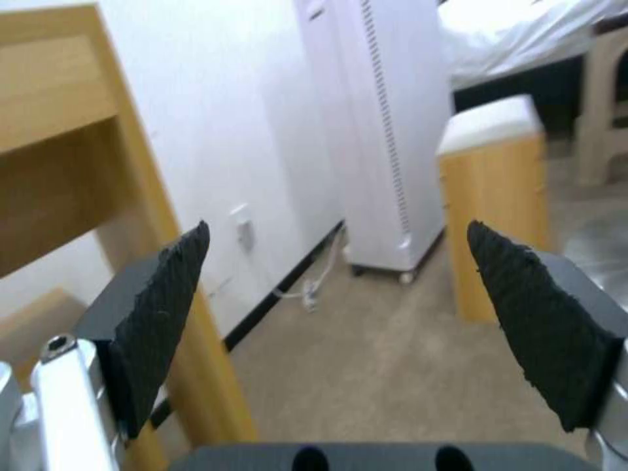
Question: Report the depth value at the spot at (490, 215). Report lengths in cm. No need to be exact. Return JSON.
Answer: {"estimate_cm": 82}

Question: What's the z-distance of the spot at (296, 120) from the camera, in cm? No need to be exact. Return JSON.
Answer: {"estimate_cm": 158}

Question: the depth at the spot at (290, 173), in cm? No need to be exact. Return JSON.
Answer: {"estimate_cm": 155}

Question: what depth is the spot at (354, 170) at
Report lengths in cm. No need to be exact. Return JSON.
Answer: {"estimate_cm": 119}

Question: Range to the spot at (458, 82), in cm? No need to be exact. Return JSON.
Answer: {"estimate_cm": 197}

